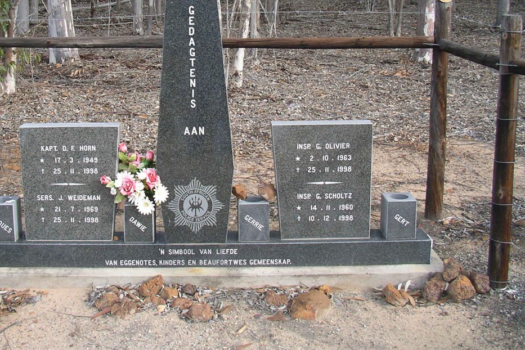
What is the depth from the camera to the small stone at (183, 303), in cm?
337.4
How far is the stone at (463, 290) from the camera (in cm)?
350.9
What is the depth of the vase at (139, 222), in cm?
371.1
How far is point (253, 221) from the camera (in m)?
3.693
